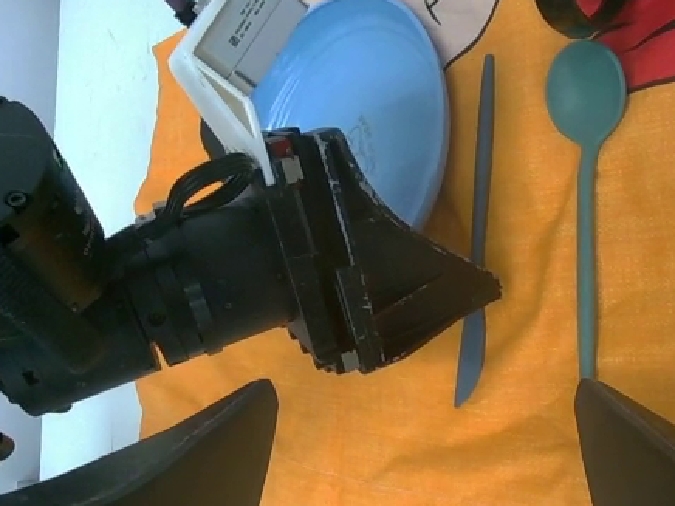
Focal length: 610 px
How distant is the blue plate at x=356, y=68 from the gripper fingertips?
Approx. 30 centimeters.
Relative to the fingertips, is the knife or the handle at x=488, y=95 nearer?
The knife.
